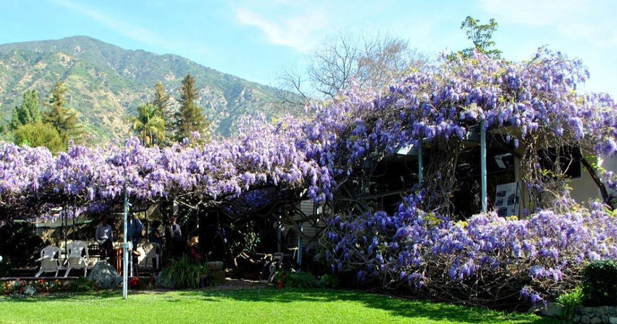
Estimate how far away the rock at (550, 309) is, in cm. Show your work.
Edge pixels: (540, 309), (563, 309)
Real span: about 31.9 cm
Apparent span = 563 - 540 = 23 px
Focal length: about 590 px
Distance from the camera = focal length * real span / apparent span = 590 * 31.9 / 23 = 818.3 cm
